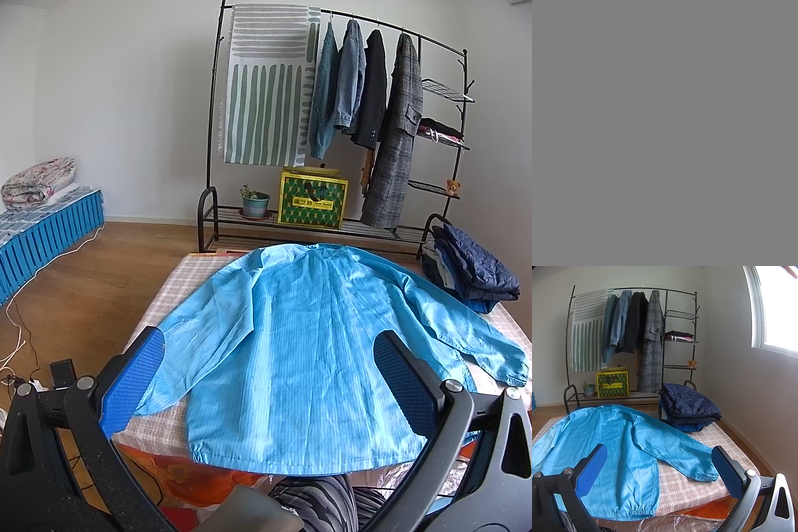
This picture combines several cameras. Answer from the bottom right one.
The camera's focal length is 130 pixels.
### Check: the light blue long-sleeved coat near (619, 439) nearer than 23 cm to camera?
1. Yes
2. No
2

